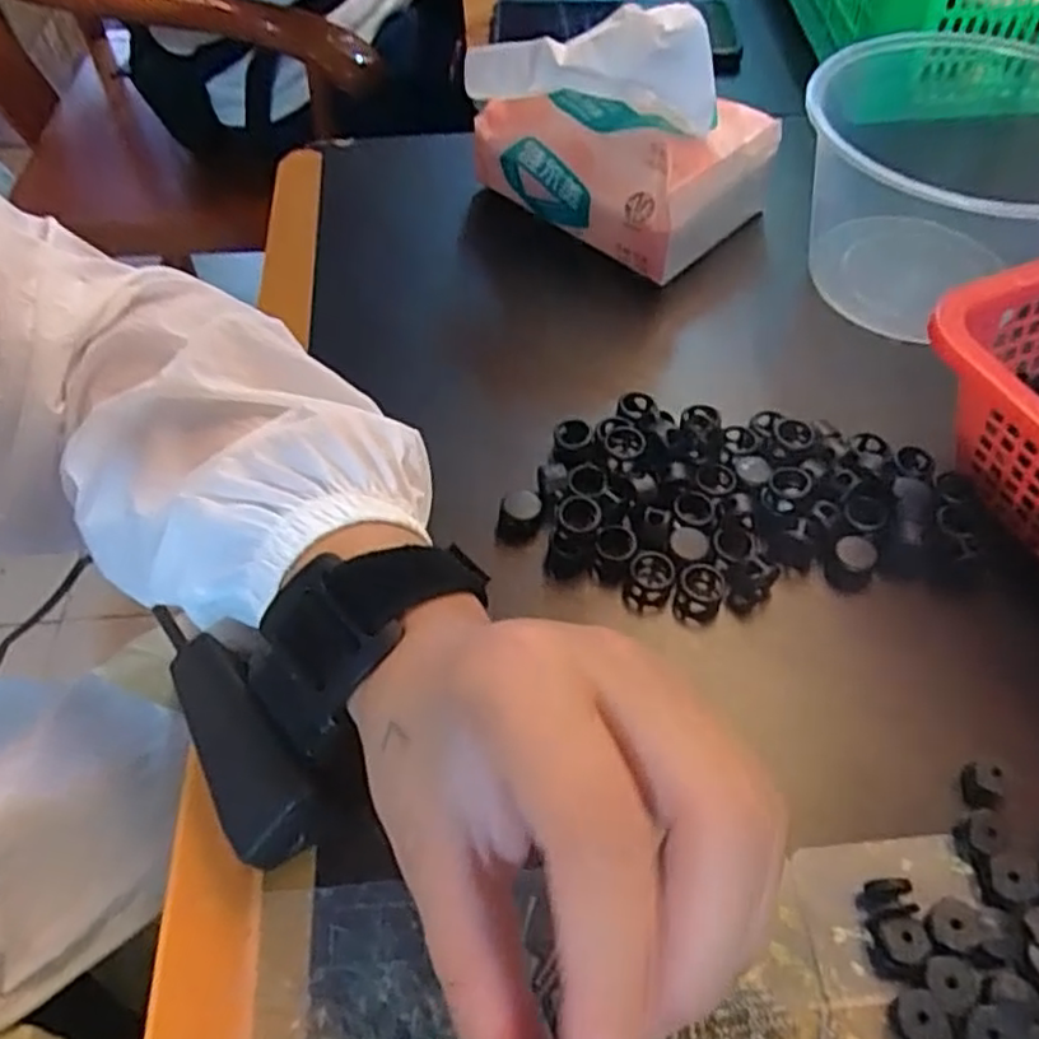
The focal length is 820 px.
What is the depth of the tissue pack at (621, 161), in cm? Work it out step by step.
Edges: (473, 140), (781, 140)
Actual size ~ 15.5 cm
Size in pixels = 781 - 473 = 308 px
Depth = focal length * actual size / size in pixels = 820 * 15.5 / 308 = 41.3 cm
